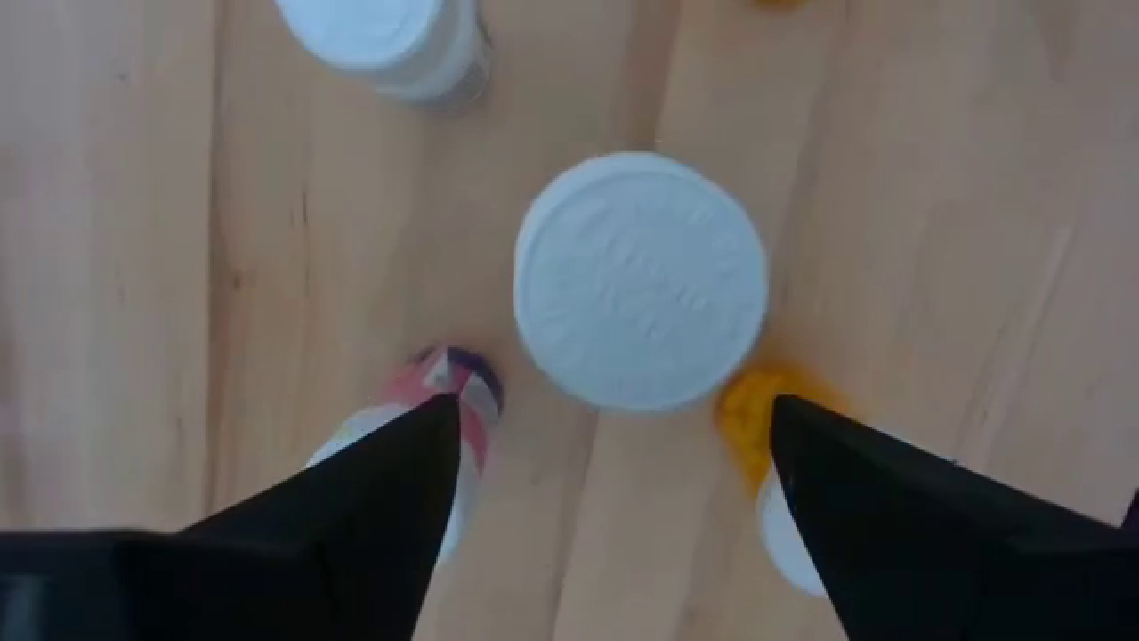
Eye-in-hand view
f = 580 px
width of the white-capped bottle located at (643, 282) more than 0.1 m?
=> nope
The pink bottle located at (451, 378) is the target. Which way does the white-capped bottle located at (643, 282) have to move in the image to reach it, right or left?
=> left
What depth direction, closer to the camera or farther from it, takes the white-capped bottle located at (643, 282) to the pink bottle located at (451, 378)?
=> farther
